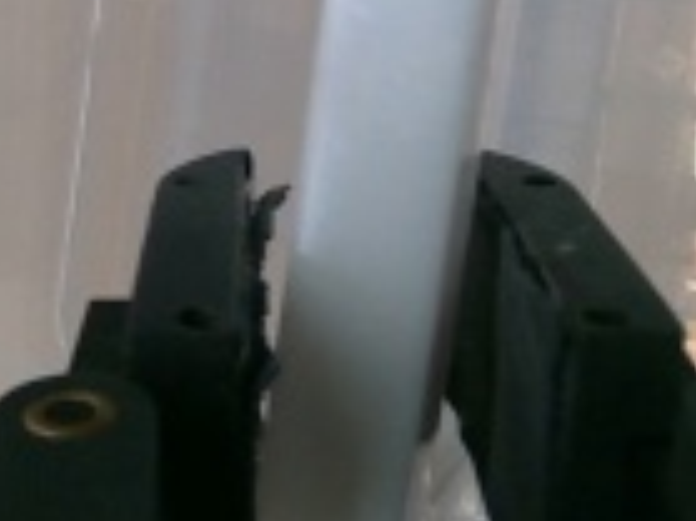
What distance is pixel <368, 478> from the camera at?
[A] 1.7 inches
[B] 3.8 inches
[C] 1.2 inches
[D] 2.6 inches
[B]
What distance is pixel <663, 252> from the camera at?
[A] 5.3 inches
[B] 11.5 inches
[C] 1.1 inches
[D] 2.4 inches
[B]
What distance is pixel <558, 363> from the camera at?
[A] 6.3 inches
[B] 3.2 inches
[B]
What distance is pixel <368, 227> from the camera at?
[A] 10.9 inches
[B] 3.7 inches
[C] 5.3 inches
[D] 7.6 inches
[B]
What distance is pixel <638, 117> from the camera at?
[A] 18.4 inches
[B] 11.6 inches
[B]
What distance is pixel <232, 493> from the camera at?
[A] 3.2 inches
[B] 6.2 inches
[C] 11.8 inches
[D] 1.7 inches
[A]
